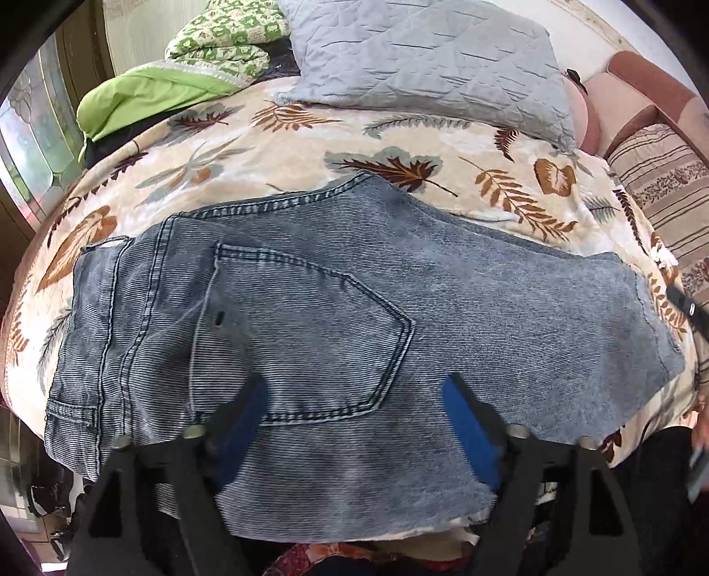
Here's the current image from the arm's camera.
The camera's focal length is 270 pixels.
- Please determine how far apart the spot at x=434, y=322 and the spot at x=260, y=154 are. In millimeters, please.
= 291
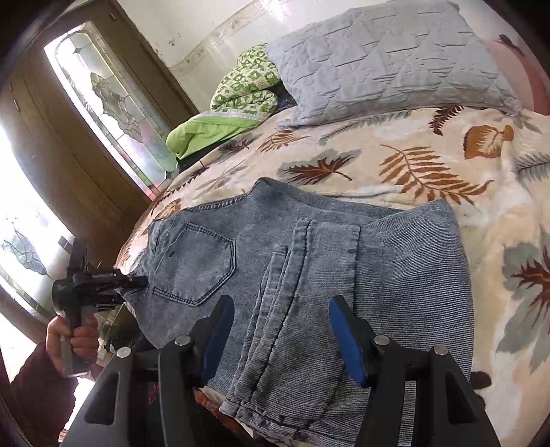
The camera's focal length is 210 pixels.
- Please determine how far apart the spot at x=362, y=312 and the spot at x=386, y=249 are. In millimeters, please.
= 57
